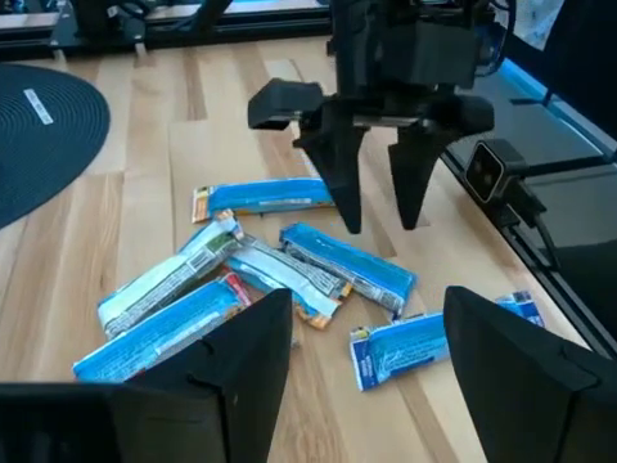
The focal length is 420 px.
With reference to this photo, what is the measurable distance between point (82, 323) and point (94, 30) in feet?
1.593

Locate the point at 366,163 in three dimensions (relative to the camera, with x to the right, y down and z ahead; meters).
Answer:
(0.061, -0.070, 0.432)

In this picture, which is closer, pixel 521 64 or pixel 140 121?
pixel 140 121

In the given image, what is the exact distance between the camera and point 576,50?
79.60 inches

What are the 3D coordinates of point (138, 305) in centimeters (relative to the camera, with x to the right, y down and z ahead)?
(-11.6, 5.1, 29.0)

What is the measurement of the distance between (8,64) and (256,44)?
33.7cm

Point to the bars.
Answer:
(306, 278)

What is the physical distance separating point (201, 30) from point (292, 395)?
1.858 ft

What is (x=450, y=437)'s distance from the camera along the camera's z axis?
24.0 centimetres

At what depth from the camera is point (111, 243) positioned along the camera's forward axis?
35.4 cm

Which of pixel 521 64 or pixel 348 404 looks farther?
pixel 521 64

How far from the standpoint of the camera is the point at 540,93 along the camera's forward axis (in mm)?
2308

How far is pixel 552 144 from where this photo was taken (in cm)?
196.4

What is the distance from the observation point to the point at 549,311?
0.989 ft

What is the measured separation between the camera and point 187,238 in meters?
0.358

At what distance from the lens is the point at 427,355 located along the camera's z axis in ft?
0.856

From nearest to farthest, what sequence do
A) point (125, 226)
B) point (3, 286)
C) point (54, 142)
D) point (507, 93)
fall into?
point (3, 286) < point (125, 226) < point (54, 142) < point (507, 93)

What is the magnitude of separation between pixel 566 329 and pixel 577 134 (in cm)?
218.3
